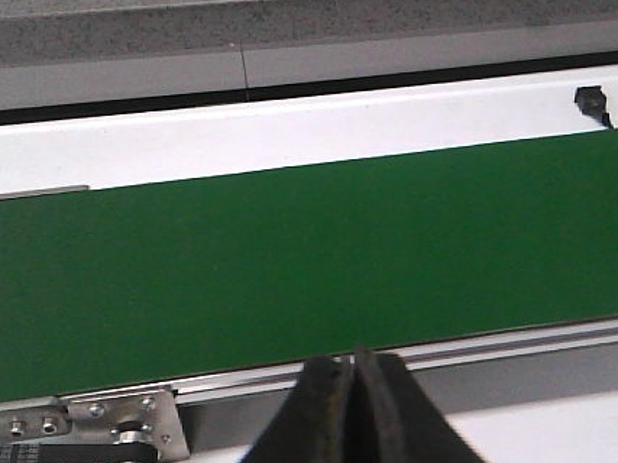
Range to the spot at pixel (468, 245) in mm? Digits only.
398
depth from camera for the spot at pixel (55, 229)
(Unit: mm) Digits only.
428
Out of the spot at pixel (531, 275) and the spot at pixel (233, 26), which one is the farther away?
spot at pixel (233, 26)
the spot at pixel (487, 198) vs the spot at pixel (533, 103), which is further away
spot at pixel (533, 103)
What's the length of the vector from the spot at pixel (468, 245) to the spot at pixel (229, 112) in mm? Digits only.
298
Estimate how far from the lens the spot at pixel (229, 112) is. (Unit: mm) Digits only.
623
